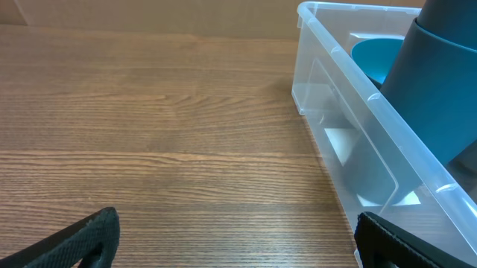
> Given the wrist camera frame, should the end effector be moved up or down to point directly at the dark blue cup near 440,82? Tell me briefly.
Head up to aim at the dark blue cup near 440,82.
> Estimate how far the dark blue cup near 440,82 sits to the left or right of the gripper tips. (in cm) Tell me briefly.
Looks like 14.0 cm right.
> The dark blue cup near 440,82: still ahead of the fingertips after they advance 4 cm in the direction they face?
yes
